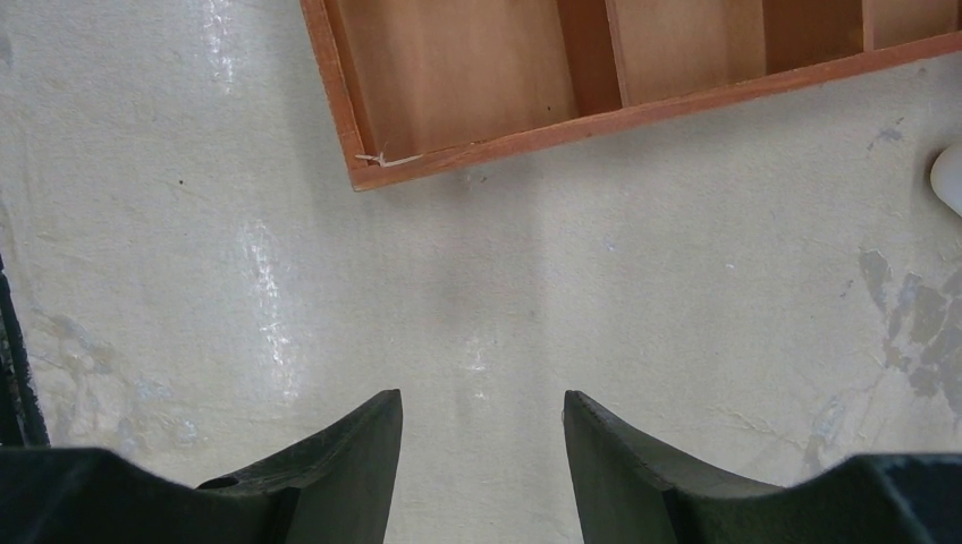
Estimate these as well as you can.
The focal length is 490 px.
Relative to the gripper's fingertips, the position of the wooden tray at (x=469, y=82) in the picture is higher.
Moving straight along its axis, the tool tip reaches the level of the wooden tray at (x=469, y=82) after 10.8 centimetres.
